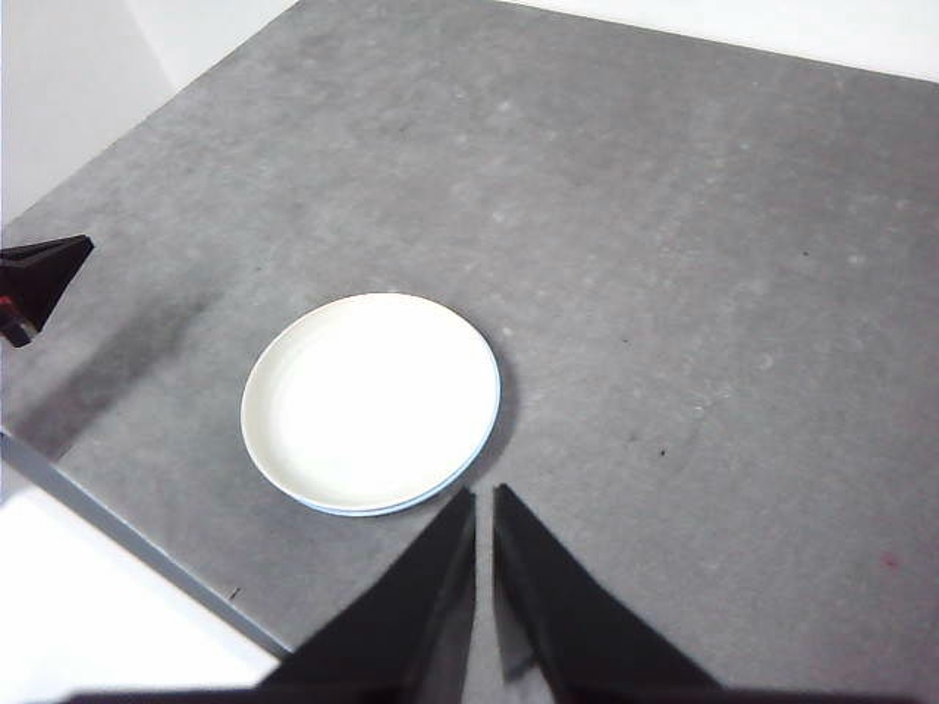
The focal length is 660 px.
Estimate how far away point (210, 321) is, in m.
0.633
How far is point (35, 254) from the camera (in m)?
0.498
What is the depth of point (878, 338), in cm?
52.8
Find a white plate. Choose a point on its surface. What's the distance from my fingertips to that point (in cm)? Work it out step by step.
Where the fingertips would meet: pixel (486, 508), depth ~ 12.3 cm
White plate: pixel (370, 402), depth ~ 54.1 cm
Ahead = object depth - fingertip depth = 54.1 - 12.3 = 41.8 cm
Right of the fingertips ~ -9.2 cm
Down from the fingertips ~ 1.4 cm
Total distance = sqrt(ahead**2 + right**2 + down**2) = sqrt(41.8**2 + (-9.2)**2 + 1.4**2) = 42.8 cm
